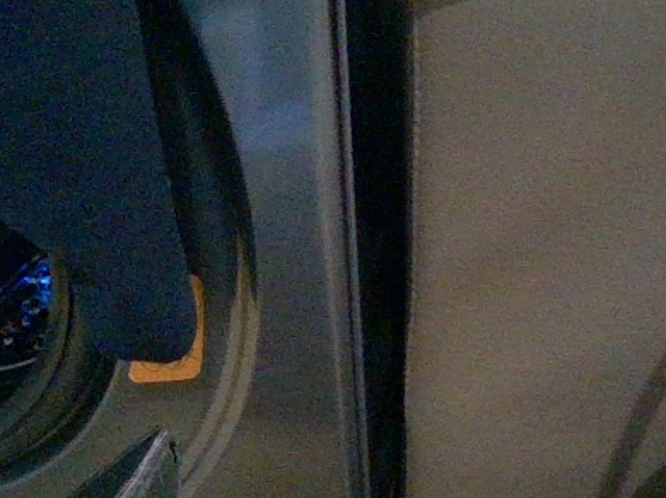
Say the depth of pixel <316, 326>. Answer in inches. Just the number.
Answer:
12.5
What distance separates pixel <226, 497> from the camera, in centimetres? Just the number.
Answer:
37.6
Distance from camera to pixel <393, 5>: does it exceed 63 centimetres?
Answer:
no
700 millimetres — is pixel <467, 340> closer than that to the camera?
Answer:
yes
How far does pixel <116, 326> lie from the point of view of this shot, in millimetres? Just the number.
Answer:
307
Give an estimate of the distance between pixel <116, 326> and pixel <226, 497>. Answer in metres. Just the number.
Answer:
0.129
